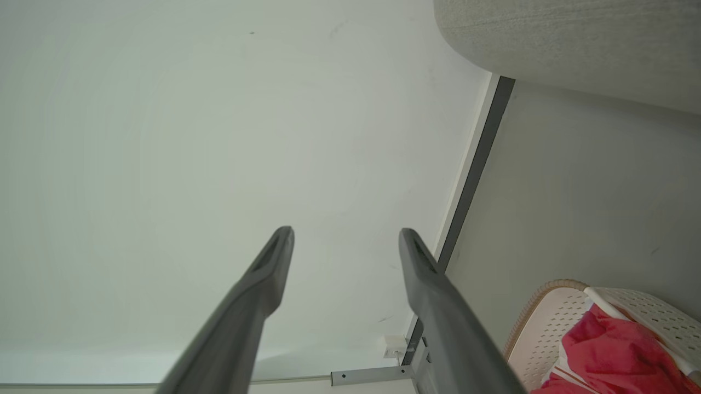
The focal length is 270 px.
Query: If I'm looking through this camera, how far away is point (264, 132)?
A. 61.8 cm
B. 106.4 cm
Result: A. 61.8 cm
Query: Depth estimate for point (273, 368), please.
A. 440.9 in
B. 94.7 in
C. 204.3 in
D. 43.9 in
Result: D. 43.9 in
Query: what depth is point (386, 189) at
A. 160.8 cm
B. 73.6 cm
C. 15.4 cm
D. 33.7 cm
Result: B. 73.6 cm
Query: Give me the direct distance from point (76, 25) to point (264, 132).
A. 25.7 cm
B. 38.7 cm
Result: B. 38.7 cm
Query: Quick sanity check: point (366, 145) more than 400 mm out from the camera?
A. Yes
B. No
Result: A. Yes
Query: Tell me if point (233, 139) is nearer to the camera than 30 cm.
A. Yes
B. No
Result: B. No
